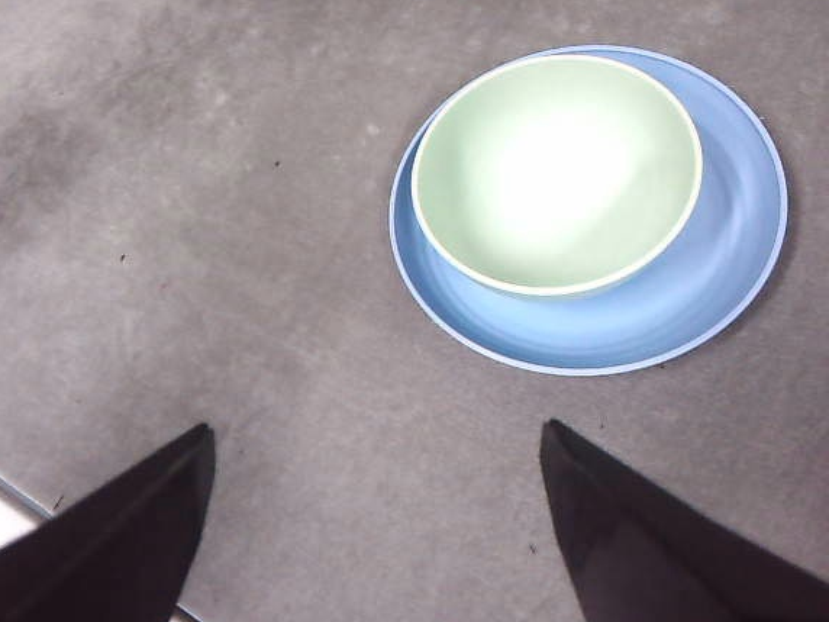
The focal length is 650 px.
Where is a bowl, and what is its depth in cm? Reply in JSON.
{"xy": [554, 174], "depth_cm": 38.6}
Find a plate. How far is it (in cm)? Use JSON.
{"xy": [735, 267], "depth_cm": 32.8}
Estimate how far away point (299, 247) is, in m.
0.41
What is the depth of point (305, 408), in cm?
36.4
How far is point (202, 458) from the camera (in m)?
0.11
